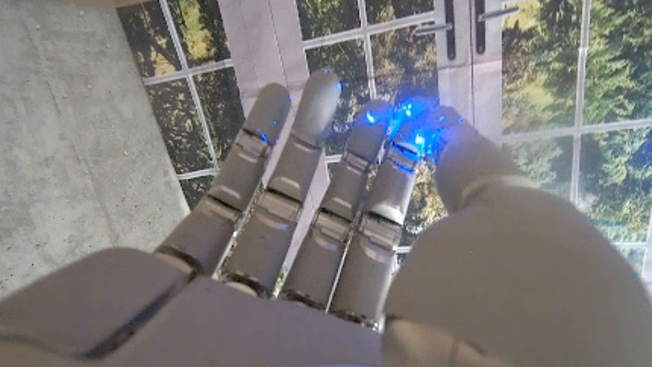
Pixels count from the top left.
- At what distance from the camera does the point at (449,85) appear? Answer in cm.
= 57.5
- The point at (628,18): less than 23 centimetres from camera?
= No
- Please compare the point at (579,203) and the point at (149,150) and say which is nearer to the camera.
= point at (579,203)
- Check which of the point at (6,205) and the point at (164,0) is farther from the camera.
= point at (164,0)
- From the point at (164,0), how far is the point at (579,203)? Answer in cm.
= 82.6
